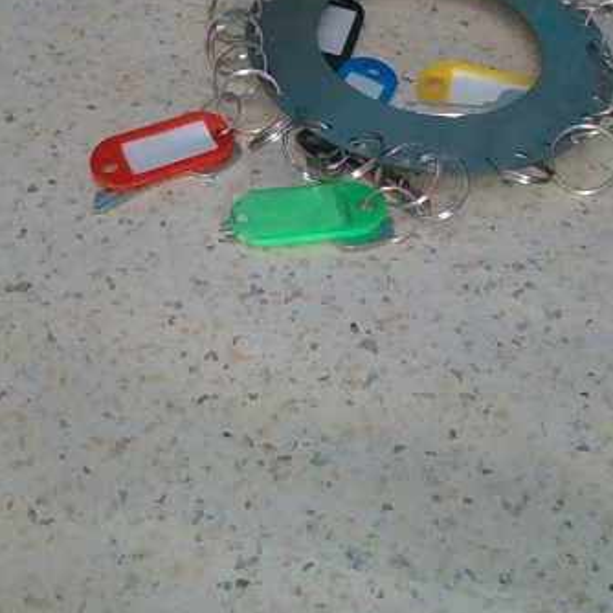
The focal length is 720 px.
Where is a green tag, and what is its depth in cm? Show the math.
Position in the image: (307, 215)
Edges: (228, 213), (390, 213)
Span in the image = 390 - 228 = 162 px
True span ≈ 5.0 cm
Depth = focal length · true span / span in the image = 720 · 5.0 / 162 = 22.2 cm
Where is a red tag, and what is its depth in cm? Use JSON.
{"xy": [160, 149], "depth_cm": 24.0}
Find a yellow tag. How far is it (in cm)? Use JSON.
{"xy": [476, 81], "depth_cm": 26.6}
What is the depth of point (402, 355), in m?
0.197
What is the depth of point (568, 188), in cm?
23.9
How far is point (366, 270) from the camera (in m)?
0.215
